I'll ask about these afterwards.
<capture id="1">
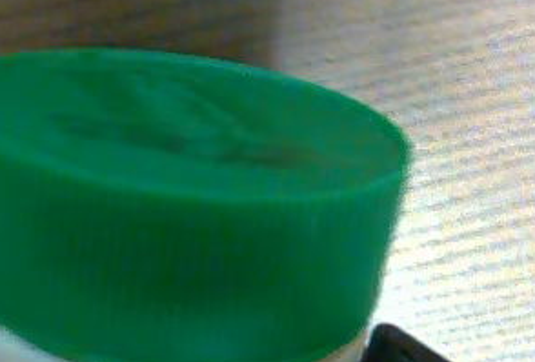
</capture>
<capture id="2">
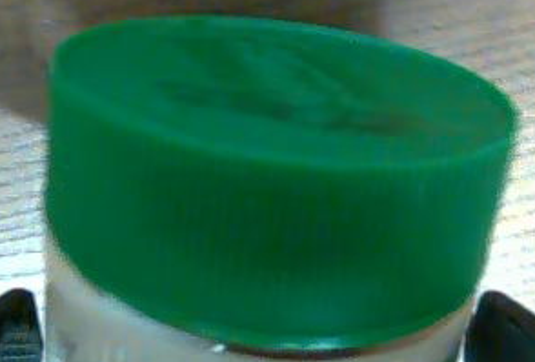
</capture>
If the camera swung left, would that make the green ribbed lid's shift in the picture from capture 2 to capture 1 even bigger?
No
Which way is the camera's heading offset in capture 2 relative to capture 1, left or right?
Left
